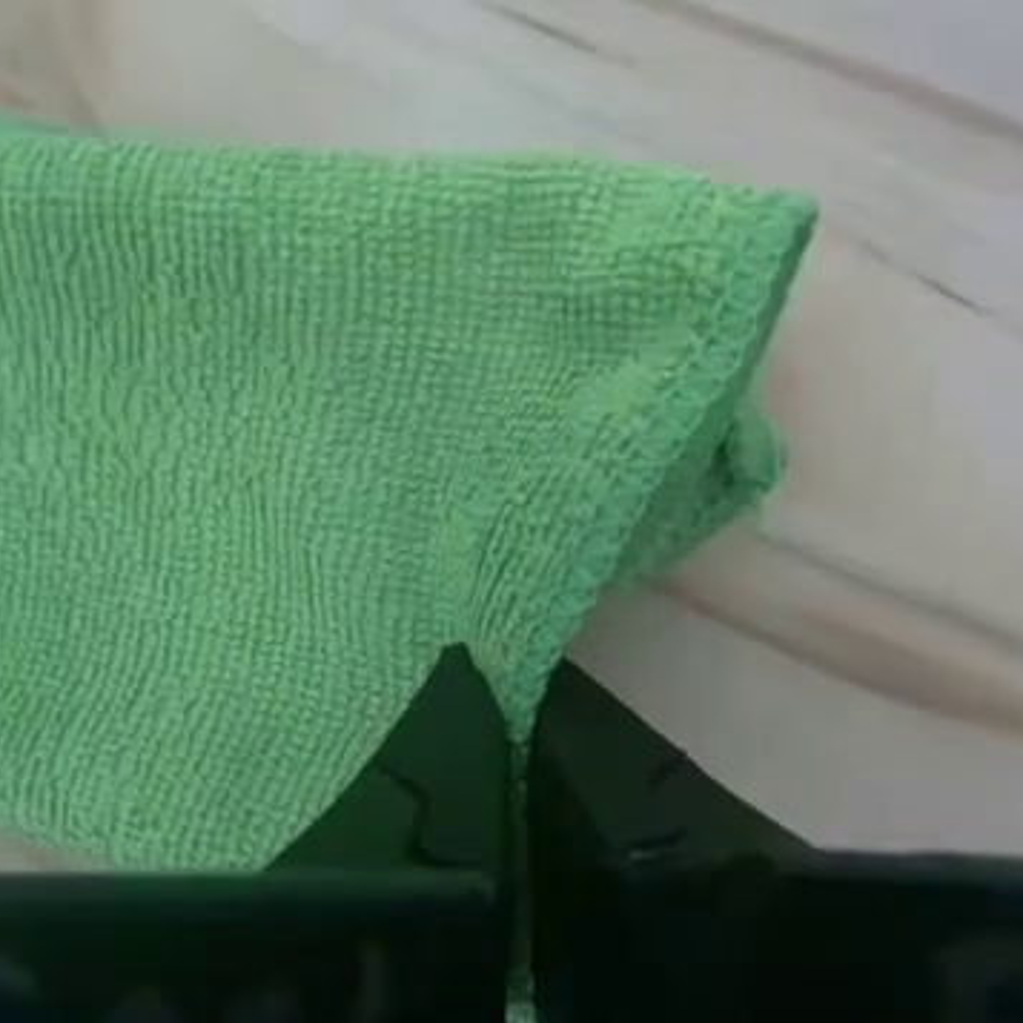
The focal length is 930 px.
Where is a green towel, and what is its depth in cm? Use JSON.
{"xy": [35, 445], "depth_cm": 13.2}
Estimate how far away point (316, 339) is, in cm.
12.0
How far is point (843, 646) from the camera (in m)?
0.120
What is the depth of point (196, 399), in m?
0.127
